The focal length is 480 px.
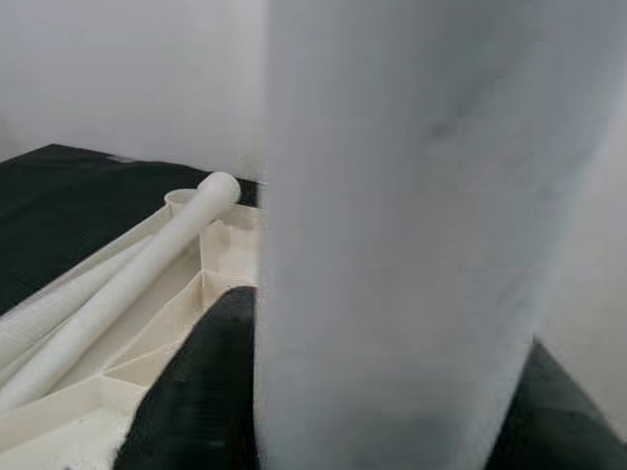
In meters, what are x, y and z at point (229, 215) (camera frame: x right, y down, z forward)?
(-0.108, -0.024, 0.617)

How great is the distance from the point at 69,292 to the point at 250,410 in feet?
1.410

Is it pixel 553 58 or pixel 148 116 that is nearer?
pixel 553 58

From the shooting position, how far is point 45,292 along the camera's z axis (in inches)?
17.15

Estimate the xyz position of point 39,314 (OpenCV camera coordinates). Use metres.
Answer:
(-0.238, 0.069, 0.409)

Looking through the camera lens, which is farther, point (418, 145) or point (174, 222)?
point (174, 222)

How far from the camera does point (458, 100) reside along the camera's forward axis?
48 mm

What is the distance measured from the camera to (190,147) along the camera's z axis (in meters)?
0.851

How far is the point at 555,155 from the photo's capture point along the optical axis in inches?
2.03

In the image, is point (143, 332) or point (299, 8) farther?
point (143, 332)

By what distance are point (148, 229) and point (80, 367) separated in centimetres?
20.2

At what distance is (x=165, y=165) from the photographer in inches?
31.84

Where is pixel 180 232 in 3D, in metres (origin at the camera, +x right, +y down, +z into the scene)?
(-0.148, -0.002, 0.530)

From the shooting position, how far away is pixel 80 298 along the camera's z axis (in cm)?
43.5

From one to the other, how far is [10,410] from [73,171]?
0.510m

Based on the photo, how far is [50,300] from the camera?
1.382ft

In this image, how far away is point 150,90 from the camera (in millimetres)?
820

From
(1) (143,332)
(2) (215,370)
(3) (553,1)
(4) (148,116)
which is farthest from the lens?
(4) (148,116)

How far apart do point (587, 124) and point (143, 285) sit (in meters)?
0.472

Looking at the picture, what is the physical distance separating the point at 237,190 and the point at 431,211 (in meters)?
0.586

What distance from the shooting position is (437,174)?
0.166 ft

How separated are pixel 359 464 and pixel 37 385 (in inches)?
15.08

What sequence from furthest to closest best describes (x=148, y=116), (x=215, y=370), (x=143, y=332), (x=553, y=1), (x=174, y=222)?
(x=148, y=116), (x=174, y=222), (x=143, y=332), (x=215, y=370), (x=553, y=1)
